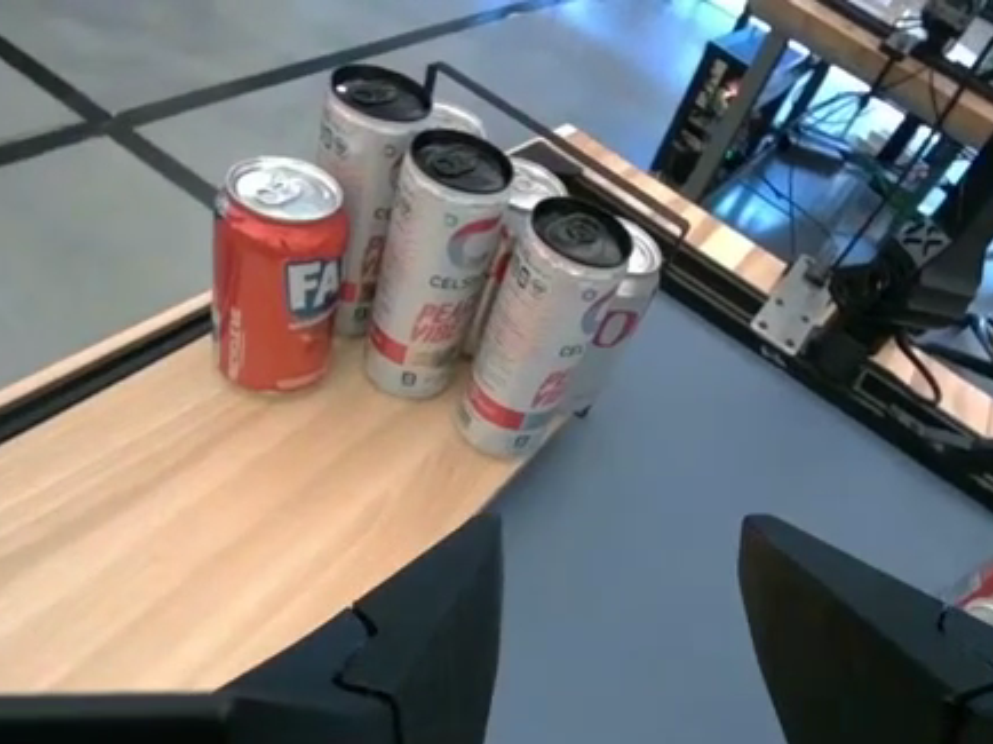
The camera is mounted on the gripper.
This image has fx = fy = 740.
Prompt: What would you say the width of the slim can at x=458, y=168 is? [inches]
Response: Around 2 inches across.

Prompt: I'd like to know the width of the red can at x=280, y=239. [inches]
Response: I'd put it at 3 inches.

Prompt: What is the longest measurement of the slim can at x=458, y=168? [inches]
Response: Estimated 6 inches.

